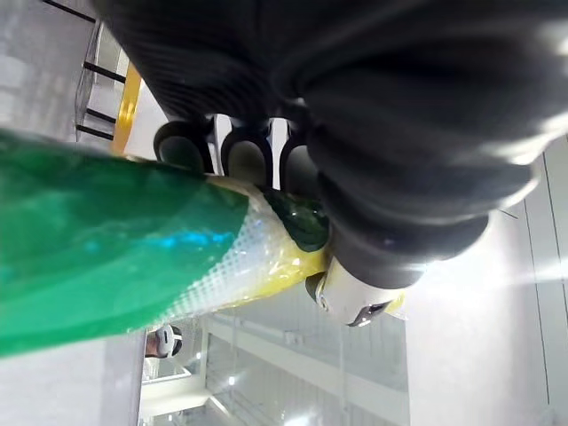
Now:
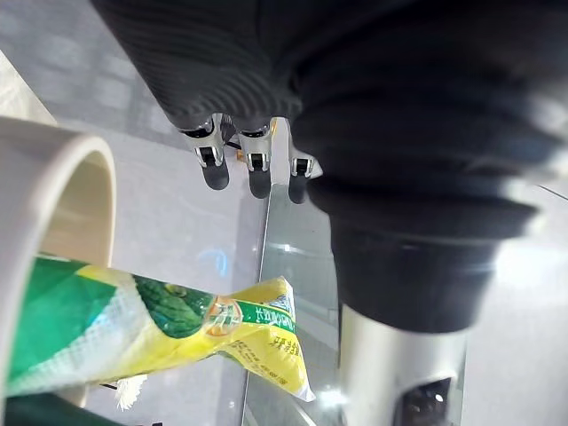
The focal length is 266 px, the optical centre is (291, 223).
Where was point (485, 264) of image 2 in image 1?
moved
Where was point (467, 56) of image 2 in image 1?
on the gripper
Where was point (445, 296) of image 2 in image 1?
moved
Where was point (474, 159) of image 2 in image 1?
moved
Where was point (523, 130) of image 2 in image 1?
moved
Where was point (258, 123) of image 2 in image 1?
on the gripper
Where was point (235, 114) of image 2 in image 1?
on the gripper
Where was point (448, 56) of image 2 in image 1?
on the gripper
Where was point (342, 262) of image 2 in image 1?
on the gripper
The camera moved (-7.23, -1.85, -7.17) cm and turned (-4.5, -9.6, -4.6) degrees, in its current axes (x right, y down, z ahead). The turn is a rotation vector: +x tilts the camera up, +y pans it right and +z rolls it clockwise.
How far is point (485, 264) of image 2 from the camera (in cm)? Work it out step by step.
Match in image 1: it moved, so can't triangulate
Depth by eye ≈ 5.6 cm
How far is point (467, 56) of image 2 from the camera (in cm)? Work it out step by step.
Match in image 1: it moves with the camera, so can't triangulate
Depth by eye ≈ 4.3 cm
